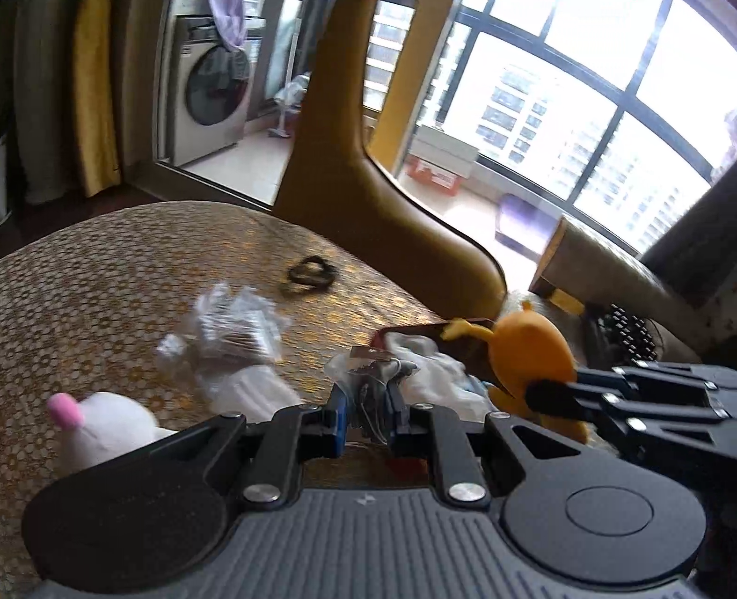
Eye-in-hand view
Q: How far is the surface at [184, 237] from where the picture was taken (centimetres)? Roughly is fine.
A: ~47 cm.
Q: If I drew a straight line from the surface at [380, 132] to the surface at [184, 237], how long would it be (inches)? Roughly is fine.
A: ~25 in.
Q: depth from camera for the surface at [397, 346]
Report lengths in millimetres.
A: ~351 mm.
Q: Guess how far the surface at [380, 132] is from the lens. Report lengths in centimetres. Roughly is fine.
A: ~89 cm.
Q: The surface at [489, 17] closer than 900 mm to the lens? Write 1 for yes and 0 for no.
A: 0
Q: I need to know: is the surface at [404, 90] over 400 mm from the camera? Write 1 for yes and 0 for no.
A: 1
